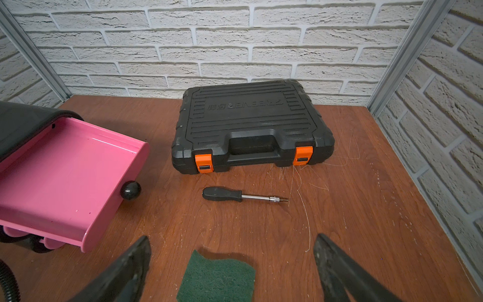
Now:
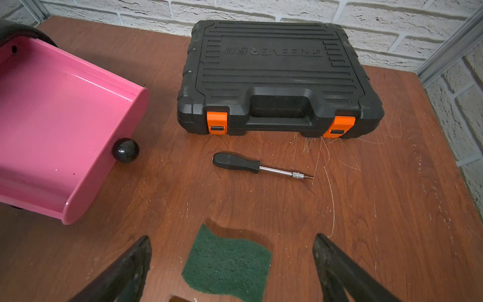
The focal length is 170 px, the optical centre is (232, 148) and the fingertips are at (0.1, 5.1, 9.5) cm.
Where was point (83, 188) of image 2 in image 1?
[97, 221]
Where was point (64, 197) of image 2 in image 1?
[82, 230]
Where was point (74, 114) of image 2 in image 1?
[92, 166]
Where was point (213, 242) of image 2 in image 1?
[203, 264]
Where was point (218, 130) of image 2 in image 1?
[206, 168]
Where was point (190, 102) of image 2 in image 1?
[181, 149]
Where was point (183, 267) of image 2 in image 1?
[178, 292]
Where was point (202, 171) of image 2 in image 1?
[194, 205]
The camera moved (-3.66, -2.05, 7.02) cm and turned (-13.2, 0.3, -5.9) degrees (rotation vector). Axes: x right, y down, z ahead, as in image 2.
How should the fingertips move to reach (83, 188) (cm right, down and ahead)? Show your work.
In image 1: (97, 221)
Lens distortion: small, but non-square pixels can throw off triangulation
Depth by eye ≈ 18.7 cm
Right of the camera ≈ -16.5 cm
Down from the camera ≈ 4.1 cm
Offset = (right, down, depth) − fingertips = (-16.5, 4.1, 18.7) − (0.1, 5.1, 9.5) = (-16.6, -1.0, 9.2) cm
Between the fingers? no
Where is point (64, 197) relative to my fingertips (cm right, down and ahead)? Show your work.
In image 1: (82, 230)
Lens distortion: small, but non-square pixels can throw off triangulation
Depth by eye ≈ 19.2 cm
Right of the camera ≈ -19.1 cm
Down from the camera ≈ 5.2 cm
Offset = (right, down, depth) − fingertips = (-19.1, 5.2, 19.2) − (0.1, 5.1, 9.5) = (-19.2, 0.1, 9.7) cm
Between the fingers? no
